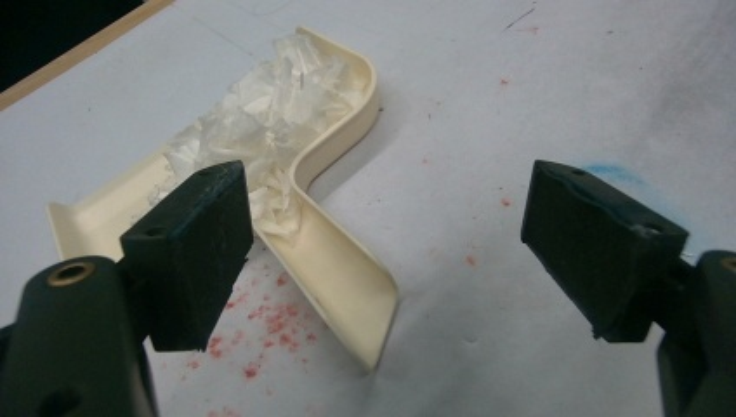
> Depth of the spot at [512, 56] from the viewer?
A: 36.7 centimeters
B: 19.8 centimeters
B
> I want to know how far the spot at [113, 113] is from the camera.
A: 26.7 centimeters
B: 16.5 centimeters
A
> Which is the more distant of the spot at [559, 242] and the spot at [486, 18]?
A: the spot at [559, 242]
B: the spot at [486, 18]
B
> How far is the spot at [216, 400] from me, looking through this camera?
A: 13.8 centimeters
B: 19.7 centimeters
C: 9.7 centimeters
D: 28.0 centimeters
A
